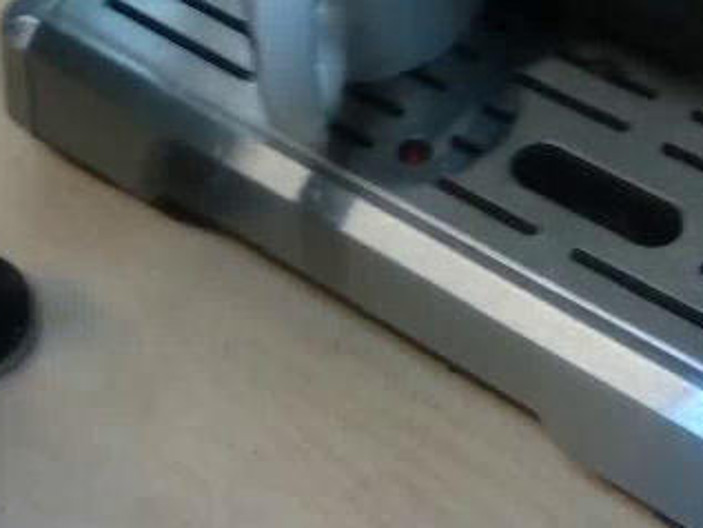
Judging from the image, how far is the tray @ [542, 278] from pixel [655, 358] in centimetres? 4.0
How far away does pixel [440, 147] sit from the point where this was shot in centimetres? 41.6
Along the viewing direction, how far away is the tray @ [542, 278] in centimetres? 38.3
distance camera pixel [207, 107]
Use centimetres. 43.4
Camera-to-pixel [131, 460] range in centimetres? 42.3
